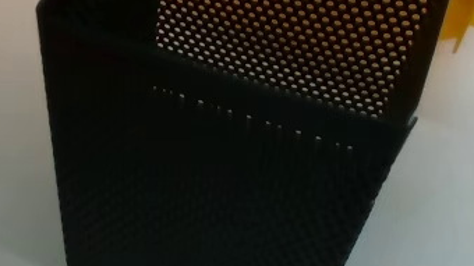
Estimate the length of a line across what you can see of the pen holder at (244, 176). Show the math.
True size ≈ 7.0 cm
Opposite edges: (39, 30), (407, 136)
Size in pixels = √((407 - 39)² + (136 - 30)²) = 383 px
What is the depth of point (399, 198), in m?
0.269
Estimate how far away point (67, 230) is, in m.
0.224
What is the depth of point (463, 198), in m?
0.269
